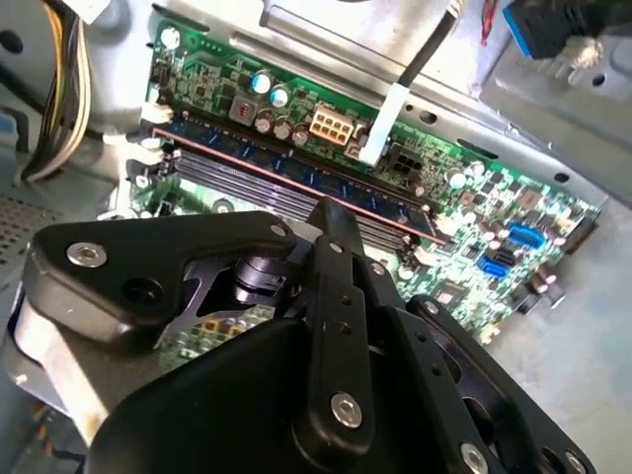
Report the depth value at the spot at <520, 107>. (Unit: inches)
6.2 inches

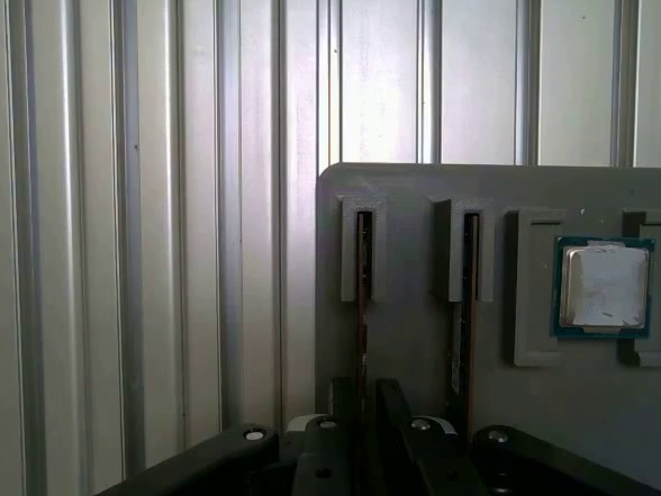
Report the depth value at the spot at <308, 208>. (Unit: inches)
6.9 inches

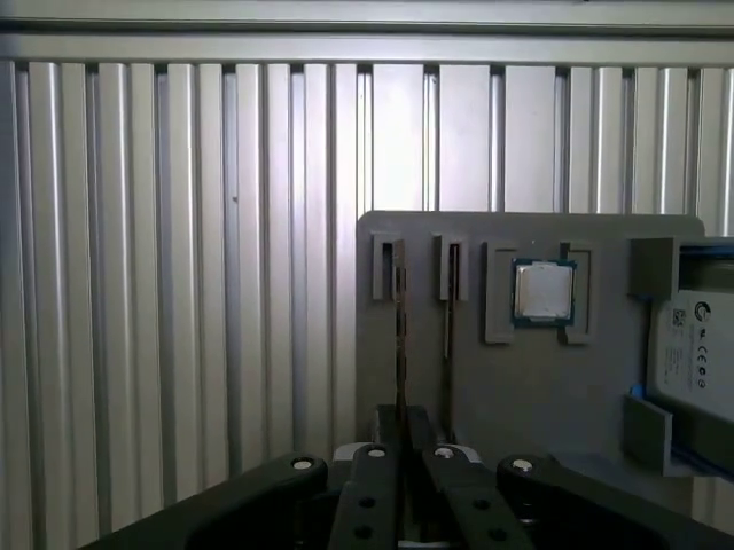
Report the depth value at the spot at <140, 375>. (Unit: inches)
10.6 inches

